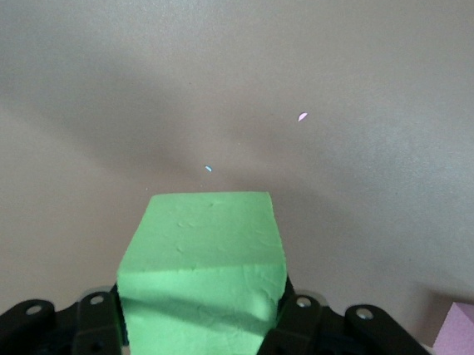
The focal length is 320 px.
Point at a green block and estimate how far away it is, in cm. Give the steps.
Pixel: (203, 273)
Edges: (117, 273), (286, 273)
Apparent size = 286 - 117 = 169 px
Actual size: about 5.9 cm
Depth = focal length * actual size / apparent size = 320 * 5.9 / 169 = 11.2 cm
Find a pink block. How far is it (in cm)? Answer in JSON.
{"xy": [465, 333], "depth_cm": 29.3}
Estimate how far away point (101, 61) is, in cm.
26.3
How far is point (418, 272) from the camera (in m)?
0.305
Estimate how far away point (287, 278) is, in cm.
12.9
